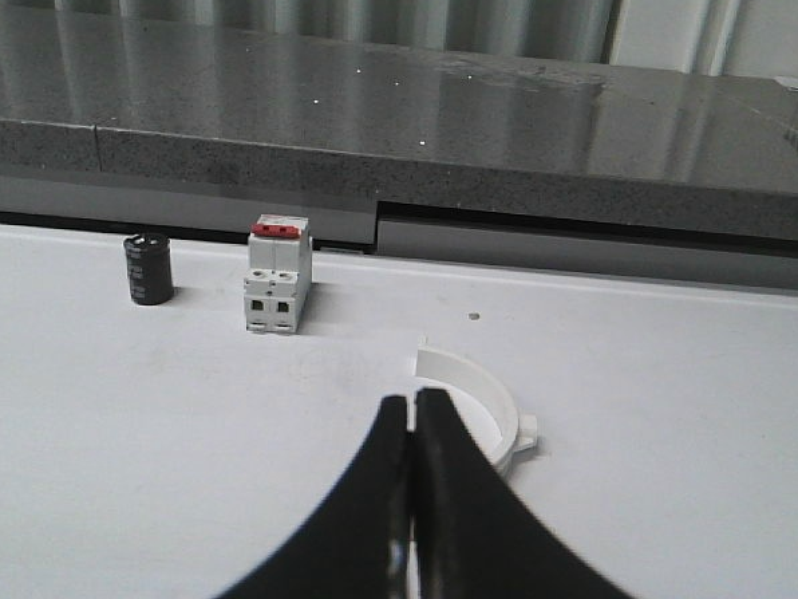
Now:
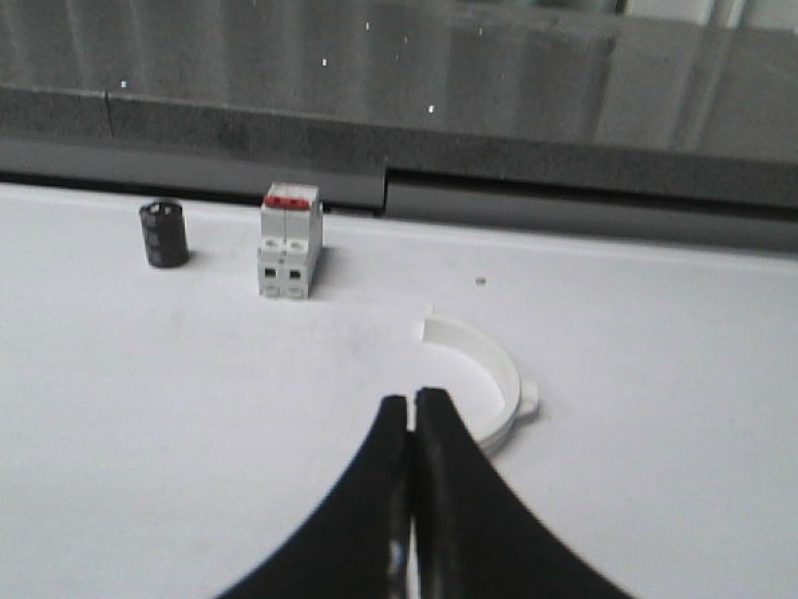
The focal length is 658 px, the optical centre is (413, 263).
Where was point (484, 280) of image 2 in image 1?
[477, 315]
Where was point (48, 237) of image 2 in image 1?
[29, 273]
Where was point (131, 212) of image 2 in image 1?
[116, 249]
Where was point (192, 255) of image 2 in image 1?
[177, 291]
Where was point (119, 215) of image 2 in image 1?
[104, 252]
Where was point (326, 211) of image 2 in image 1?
[315, 247]
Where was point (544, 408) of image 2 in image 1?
[543, 443]
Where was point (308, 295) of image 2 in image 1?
[296, 330]
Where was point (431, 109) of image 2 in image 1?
[423, 143]
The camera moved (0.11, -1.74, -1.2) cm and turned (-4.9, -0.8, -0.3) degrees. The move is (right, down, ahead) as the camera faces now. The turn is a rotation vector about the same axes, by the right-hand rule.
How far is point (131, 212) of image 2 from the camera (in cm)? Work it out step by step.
Same point in image 1: (116, 249)
Lens distortion: small
Corrected for the turn = (116, 249) rotated by (4.9, 0.8, 0.3) degrees = (126, 191)
Parallax in y = 191 - 212 = -21 px
Pixels from centre = 191 - 263 = -72 px
Depth = (focal length * move down - pixels from centre * move ahead) / parallax = (658 * (-1.74) - (-72) * (-1.2)) / (-21) = (-1144.92 - 86.4) / (-21) = -1231.32 / (-21) = 58.6 cm
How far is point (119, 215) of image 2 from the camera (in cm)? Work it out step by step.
Same point in image 1: (104, 252)
Lens distortion: small
Corrected for the turn = (104, 252) rotated by (4.9, 0.8, 0.3) degrees = (114, 194)
Parallax in y = 194 - 215 = -21 px
Pixels from centre = 194 - 263 = -69 px
Depth = (focal length * move down - pixels from centre * move ahead) / parallax = (658 * (-1.74) - (-69) * (-1.2)) / (-21) = (-1144.92 - 82.8) / (-21) = -1227.72 / (-21) = 58.5 cm
